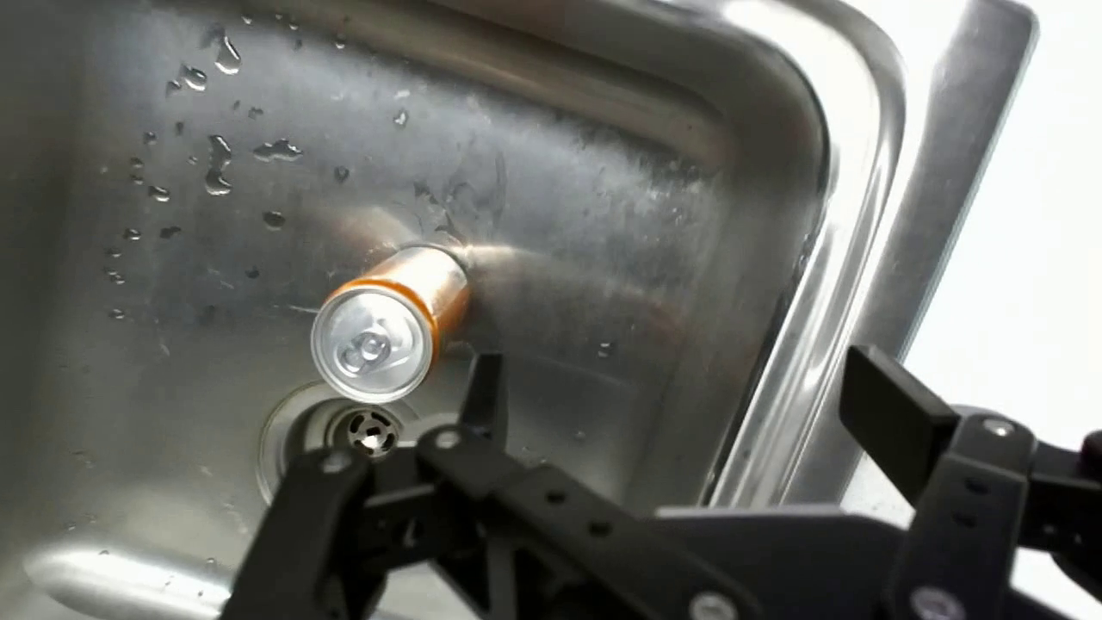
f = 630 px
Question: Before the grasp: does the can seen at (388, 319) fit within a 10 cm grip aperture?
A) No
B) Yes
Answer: B)

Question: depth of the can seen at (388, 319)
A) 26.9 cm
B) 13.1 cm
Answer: A)

